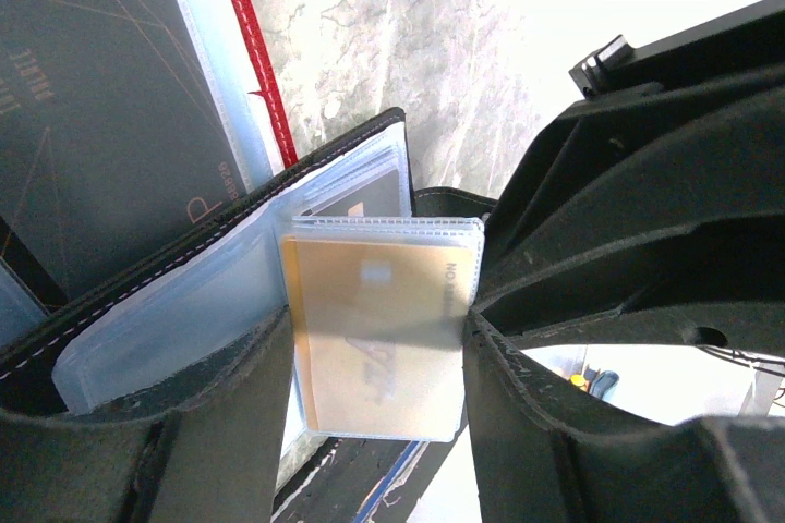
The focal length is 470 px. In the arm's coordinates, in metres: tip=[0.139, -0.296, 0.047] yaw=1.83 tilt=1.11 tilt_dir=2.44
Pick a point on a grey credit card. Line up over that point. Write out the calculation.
Grey credit card: pixel (372, 201)
Where the gripper would land: (381, 319)
Offset right in the picture ≈ 0.026 m
Offset up in the picture ≈ 0.030 m
Picture right, in the arm's axes = (cos(yaw), sin(yaw)) = (cos(1.83), sin(1.83)) = (-0.256, 0.967)
Picture up, in the arm's axes = (-sin(yaw), cos(yaw)) = (-0.967, -0.256)
Move = offset right * picture right + offset up * picture up = 0.026 * (-0.256, 0.967) + 0.030 * (-0.967, -0.256) = (-0.036, 0.017) m
New position = tip + move = (0.139, -0.296) + (-0.036, 0.017) = (0.103, -0.279) m
Distance to move = sqrt((-0.036)^2 + 0.017^2) = 0.040 m
Already lined up (within 0.02 m)? 0.040 >= 0.02, so no
